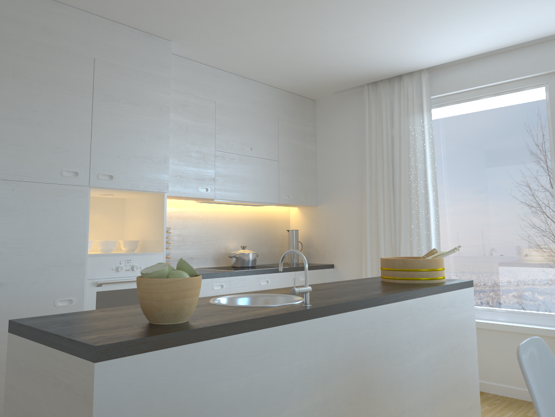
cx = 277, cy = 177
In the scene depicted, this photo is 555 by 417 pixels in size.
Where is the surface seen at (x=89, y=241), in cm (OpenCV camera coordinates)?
(-129, 44, 330)

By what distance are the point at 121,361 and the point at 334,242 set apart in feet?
12.5

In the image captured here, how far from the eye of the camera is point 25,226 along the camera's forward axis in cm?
277

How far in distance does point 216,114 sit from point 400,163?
171cm

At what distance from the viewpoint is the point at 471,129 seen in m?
4.13

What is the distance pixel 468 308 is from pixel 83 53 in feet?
9.43

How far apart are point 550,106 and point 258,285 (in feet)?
8.95

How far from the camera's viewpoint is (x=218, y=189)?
4.11 meters

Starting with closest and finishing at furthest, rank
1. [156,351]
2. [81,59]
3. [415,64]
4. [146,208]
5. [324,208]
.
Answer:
[156,351] < [81,59] < [146,208] < [415,64] < [324,208]

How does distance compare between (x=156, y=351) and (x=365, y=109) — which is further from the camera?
(x=365, y=109)

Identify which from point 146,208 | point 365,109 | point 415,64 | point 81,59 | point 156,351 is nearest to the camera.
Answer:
point 156,351

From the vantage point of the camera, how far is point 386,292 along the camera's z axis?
7.53ft

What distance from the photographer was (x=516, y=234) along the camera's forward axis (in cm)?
381

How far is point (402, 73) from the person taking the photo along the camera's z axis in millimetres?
4389

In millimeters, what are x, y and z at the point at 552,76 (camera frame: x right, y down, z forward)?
(2122, -786, 3708)

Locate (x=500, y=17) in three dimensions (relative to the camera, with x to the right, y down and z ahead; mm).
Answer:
(1530, -1103, 3291)

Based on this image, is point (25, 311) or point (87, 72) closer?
point (25, 311)

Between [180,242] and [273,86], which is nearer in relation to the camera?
[180,242]

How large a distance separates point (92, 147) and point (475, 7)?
266cm

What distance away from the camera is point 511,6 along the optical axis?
10.3 feet

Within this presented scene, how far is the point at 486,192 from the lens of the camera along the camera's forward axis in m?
4.00

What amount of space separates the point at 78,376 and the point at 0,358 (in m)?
1.78

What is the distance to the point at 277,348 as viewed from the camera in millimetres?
1632
